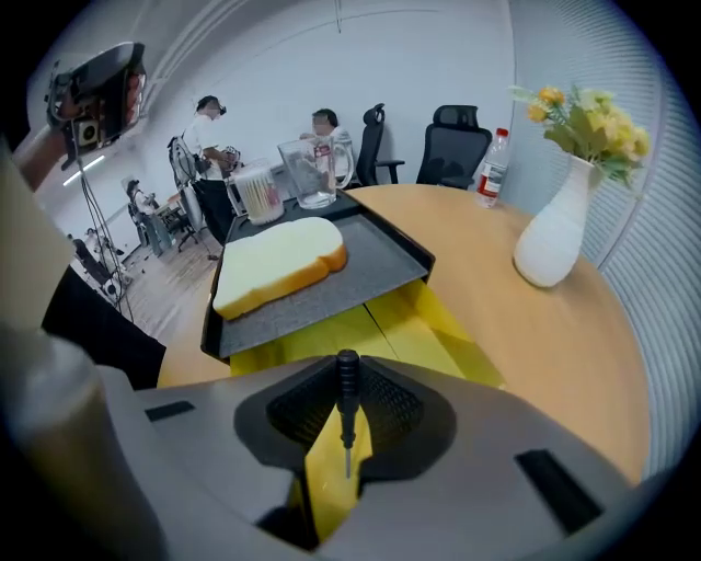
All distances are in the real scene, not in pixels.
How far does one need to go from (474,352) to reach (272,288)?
0.183 metres

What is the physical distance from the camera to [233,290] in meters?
0.125

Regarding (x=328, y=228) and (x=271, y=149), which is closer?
(x=328, y=228)

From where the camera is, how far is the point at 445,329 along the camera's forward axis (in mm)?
145

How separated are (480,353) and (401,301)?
0.102 meters

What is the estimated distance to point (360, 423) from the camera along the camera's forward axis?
13.0 cm

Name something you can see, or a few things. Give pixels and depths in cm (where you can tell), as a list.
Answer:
- yellow container [429,330]: 16.5 cm
- clear glass mug [314,170]
- clear bottle [493,168]
- screwdriver [347,398]: 10.4 cm

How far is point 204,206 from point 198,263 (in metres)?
0.922

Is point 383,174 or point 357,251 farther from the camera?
point 383,174

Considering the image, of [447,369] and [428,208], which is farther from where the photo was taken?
[428,208]

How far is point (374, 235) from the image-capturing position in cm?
19.7

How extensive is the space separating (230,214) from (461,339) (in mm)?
1945

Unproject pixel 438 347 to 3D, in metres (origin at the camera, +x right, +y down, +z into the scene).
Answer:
(0.090, 0.074, 0.152)

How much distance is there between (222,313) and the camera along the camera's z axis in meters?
0.119

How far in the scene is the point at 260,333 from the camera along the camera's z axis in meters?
0.119

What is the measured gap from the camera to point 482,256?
0.822ft

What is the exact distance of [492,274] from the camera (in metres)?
0.220

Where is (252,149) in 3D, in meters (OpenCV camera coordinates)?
(-1.289, -1.660, 1.642)
